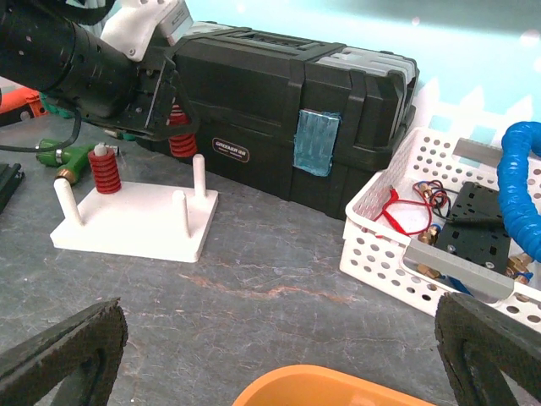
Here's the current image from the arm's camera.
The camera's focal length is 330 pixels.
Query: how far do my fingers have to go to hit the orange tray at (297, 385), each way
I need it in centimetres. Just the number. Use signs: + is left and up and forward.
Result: -1.6, -11.3, 5.4
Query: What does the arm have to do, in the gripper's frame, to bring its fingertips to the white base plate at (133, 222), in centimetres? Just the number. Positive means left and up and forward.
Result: 15.8, -11.5, 24.7
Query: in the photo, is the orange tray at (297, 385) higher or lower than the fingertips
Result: Lower.
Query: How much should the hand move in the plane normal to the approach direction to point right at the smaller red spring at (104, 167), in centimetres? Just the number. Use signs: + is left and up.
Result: 20.1, -6.6
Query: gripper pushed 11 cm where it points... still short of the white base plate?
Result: Yep.
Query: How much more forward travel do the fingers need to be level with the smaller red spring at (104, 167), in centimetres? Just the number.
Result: 29.0
